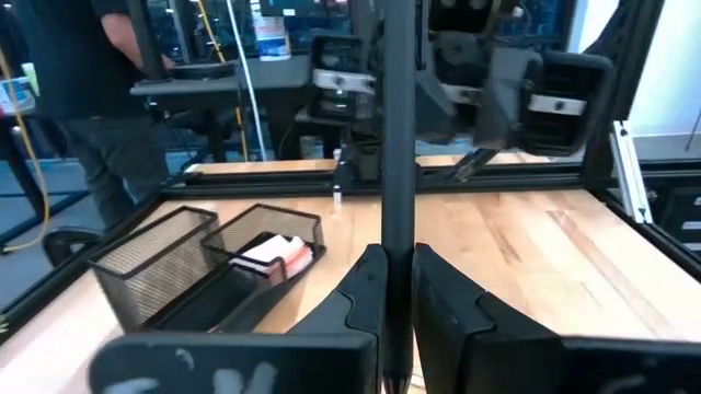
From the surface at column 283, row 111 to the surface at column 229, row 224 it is fifty-one centimetres.
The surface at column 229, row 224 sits forty-four centimetres from the camera.
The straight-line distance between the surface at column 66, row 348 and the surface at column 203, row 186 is thirty-five centimetres.
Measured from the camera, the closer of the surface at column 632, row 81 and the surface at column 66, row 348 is the surface at column 66, row 348.
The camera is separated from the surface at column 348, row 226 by fifty-two centimetres.
